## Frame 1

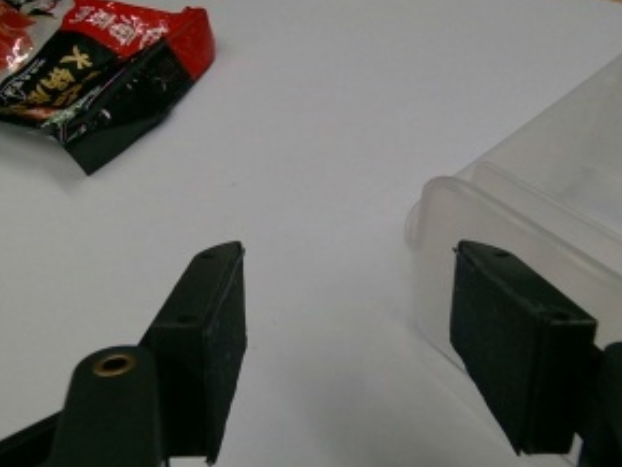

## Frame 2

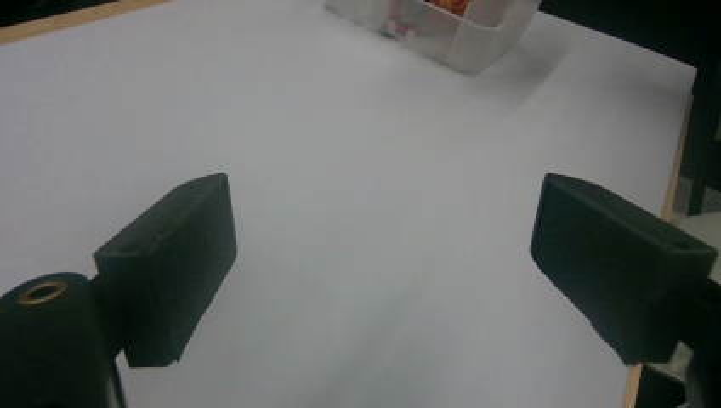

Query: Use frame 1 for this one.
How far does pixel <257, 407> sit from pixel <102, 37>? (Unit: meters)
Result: It comes to 0.282 m.
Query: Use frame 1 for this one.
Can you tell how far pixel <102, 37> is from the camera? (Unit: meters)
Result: Roughly 0.324 m from the viewpoint.
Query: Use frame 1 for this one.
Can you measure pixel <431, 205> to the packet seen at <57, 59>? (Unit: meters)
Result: It's about 0.305 m.
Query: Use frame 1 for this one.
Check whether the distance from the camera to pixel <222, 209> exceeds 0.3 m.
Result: no
